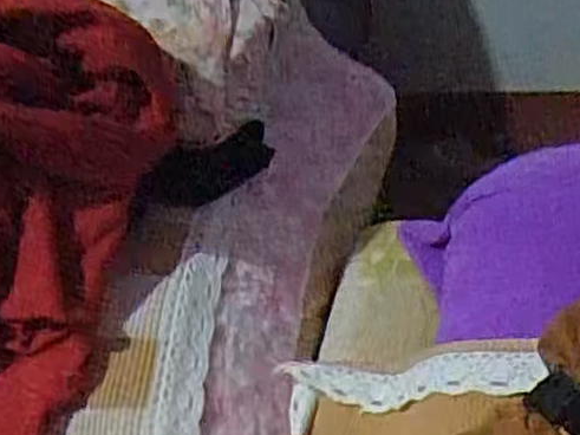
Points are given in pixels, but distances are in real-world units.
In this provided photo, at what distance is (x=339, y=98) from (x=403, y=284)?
0.243 metres

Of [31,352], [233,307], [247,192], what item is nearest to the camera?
[31,352]

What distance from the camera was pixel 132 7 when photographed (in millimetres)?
612

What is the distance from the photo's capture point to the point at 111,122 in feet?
1.842

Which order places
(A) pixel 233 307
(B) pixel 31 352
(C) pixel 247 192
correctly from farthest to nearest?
1. (C) pixel 247 192
2. (A) pixel 233 307
3. (B) pixel 31 352

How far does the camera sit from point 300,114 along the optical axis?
2.481 ft

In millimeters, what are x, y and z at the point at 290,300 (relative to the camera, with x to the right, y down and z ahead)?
(0, 67, 655)

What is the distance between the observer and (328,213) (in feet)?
2.417

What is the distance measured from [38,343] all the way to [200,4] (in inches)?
10.32

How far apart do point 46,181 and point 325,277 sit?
249 mm

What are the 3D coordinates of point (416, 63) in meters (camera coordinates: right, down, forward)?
(0.154, -0.186, 0.998)

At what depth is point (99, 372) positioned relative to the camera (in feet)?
1.802

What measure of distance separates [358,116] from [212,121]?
9.51 inches

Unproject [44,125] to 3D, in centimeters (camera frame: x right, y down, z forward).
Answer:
(-15.3, -5.6, 54.1)

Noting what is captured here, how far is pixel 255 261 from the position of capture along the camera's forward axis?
25.50 inches

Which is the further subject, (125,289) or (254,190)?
(254,190)

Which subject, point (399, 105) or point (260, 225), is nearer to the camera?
point (260, 225)

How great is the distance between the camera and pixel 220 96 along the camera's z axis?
0.619 metres

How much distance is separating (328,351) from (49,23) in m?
0.298

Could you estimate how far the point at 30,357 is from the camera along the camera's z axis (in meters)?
0.545

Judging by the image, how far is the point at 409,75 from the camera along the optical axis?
1.029m

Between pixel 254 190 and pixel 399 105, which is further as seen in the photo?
pixel 399 105

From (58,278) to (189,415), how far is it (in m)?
0.125
